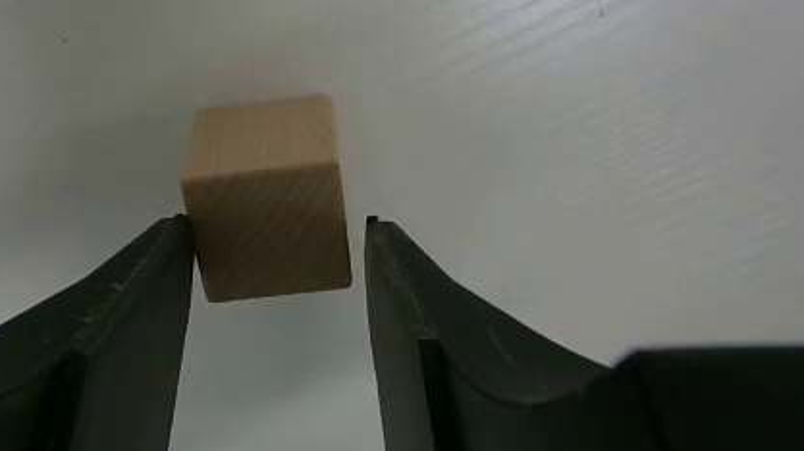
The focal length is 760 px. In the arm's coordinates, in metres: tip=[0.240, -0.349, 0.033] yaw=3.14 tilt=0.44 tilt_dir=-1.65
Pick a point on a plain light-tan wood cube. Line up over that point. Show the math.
Plain light-tan wood cube: pixel (259, 182)
Going straight down, the gripper lands at: (273, 233)
Gap right in the picture ≈ -0.002 m
Gap up in the picture ≈ 0.015 m
Picture right, in the arm's axes = (cos(yaw), sin(yaw)) = (cos(3.14), sin(3.14)) = (-1.000, 0.002)
Picture up, in the arm's axes = (-sin(yaw), cos(yaw)) = (-0.002, -1.000)
Move = gap right × picture right + gap up × picture up = -0.002 × (-1.000, 0.002) + 0.015 × (-0.002, -1.000) = (0.002, -0.015) m
Goal = tip + move = (0.240, -0.349) + (0.002, -0.015) = (0.242, -0.364) m
Length of the move = √(0.002² + (-0.015)²) = 0.015 m
Lined up already (within 0.02 m)? 0.015 < 0.02, so yes
